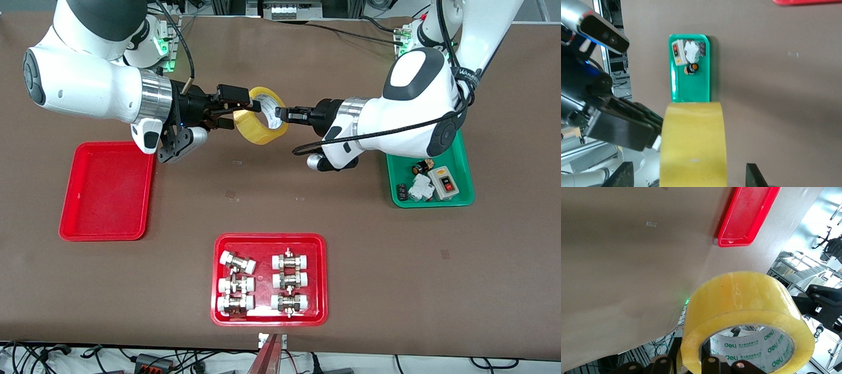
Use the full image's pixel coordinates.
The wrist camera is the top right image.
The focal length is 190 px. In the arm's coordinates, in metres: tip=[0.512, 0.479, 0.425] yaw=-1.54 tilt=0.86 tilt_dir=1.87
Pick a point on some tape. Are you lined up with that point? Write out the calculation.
Tape: pixel (693, 157)
Going straight down, the gripper lands at: (691, 167)
Offset right in the image ≈ 0.015 m
Offset up in the image ≈ 0.022 m
Image right, in the arm's axes = (cos(yaw), sin(yaw)) = (cos(-1.54), sin(-1.54)) = (0.031, -1.000)
Image up, in the arm's axes = (-sin(yaw), cos(yaw)) = (1.000, 0.031)
Move = offset right * image right + offset up * image up = 0.015 * (0.031, -1.000) + 0.022 * (1.000, 0.031) = (0.022, -0.014) m
Target = tip + move = (0.512, 0.479) + (0.022, -0.014) = (0.534, 0.465) m
Length of the move = sqrt(0.022^2 + (-0.014)^2) = 0.026 m
Lined up (within 0.02 m)? 0.026 >= 0.02, so no
